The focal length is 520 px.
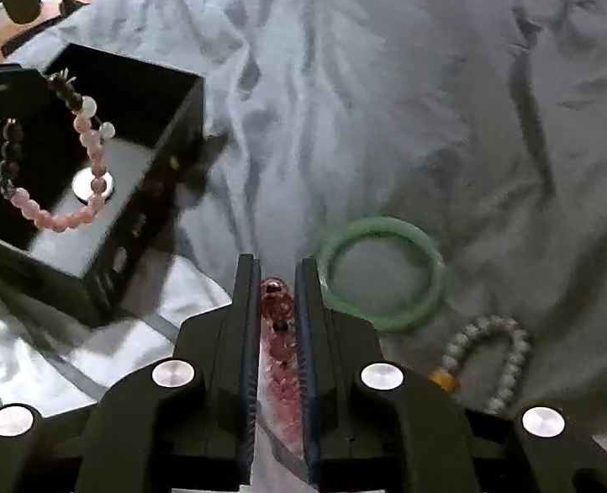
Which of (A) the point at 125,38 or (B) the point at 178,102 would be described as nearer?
(B) the point at 178,102

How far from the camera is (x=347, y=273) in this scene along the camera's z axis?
308 mm

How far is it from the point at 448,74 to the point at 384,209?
126 mm

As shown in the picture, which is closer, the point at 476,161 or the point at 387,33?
the point at 476,161

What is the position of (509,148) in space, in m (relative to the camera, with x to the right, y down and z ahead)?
(0.138, -0.061, 0.325)

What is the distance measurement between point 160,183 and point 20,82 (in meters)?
0.16

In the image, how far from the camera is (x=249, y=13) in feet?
1.52

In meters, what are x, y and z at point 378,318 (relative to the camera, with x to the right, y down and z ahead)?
(0.041, 0.040, 0.284)

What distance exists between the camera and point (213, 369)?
88 millimetres

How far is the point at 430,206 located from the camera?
0.32 m

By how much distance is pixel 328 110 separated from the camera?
38.5cm

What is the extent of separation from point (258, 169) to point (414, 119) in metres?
0.12

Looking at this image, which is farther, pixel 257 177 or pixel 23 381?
pixel 257 177

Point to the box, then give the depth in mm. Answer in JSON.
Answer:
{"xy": [146, 188], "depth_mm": 303}

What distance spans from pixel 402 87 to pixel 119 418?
34.6cm

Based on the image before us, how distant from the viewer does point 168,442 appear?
0.07 metres

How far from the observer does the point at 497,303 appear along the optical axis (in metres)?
0.28

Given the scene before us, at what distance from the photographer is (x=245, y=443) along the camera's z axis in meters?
0.07
